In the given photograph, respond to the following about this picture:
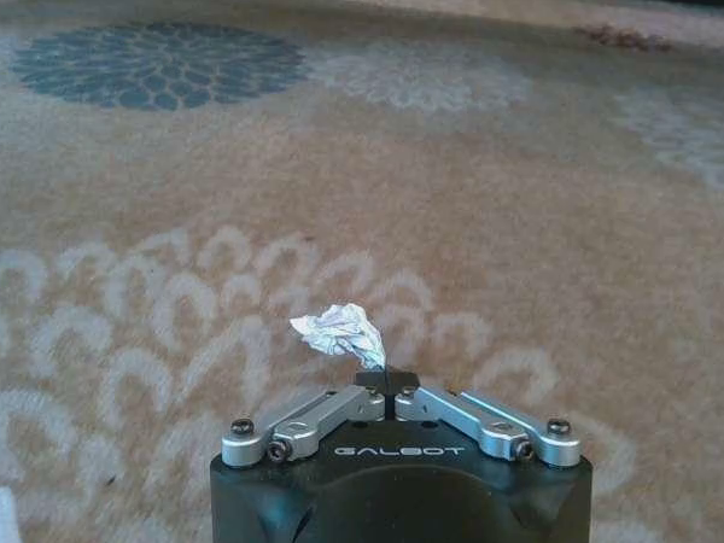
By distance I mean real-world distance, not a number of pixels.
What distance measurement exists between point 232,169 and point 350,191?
0.106m

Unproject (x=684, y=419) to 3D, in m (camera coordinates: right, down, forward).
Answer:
(0.172, 0.079, 0.250)

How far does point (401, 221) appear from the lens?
0.372 meters

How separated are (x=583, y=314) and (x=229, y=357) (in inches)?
8.75

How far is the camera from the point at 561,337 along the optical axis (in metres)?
0.289

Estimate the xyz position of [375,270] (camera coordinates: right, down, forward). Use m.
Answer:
(0.009, 0.000, 0.322)

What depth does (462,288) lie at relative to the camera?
1.035 ft

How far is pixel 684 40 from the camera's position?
98.6cm

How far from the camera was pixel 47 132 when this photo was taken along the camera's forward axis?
438mm

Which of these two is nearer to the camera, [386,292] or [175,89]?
[386,292]

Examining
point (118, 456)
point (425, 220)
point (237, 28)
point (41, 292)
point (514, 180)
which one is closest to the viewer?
point (118, 456)

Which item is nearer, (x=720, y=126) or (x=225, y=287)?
(x=225, y=287)

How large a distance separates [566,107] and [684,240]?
28.6 cm

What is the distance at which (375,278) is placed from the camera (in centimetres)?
31.7

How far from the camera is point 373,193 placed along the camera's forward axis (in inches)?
15.72

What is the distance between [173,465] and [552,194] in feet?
1.212

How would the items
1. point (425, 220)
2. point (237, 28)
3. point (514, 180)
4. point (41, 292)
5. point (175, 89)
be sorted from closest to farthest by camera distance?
point (41, 292)
point (425, 220)
point (514, 180)
point (175, 89)
point (237, 28)

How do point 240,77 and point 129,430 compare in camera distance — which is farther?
point 240,77

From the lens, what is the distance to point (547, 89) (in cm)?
65.3

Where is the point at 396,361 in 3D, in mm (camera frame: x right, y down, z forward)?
(19, 50, 263)

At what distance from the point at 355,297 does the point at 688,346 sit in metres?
0.209

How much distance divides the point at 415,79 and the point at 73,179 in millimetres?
444

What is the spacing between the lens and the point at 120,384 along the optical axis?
0.775 ft
